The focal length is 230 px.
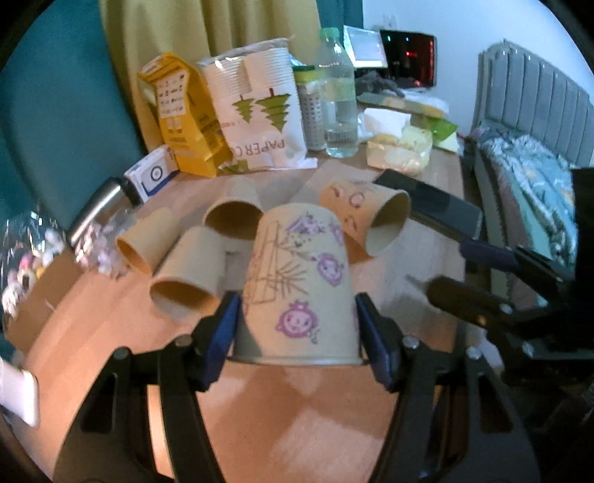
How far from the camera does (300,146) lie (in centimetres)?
36.0

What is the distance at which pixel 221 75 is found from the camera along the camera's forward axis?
271mm

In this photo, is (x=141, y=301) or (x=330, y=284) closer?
(x=330, y=284)

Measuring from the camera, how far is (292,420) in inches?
5.31

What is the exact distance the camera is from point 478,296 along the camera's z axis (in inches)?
3.30

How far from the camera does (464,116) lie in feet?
4.54

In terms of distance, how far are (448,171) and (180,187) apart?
514mm

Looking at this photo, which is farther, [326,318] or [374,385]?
[374,385]

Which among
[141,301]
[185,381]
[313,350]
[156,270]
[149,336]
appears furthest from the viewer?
[156,270]

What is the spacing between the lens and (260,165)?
1.243 ft

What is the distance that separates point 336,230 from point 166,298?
179 millimetres

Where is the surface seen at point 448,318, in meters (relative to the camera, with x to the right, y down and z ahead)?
(0.145, 0.072, 0.171)

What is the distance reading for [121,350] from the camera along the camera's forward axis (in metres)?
0.06

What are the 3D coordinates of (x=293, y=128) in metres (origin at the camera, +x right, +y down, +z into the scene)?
(-0.003, -0.182, 0.332)

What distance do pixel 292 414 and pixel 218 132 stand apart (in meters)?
0.43

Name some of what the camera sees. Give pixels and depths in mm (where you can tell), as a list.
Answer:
- orange printed cup [372,219]: 191 mm
- steel flask [100,208]: 297 mm
- water bottle [338,96]
- bed [530,164]
- yellow carton [185,115]: 314 mm

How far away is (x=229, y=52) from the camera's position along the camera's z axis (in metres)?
0.25

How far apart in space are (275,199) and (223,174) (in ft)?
0.50
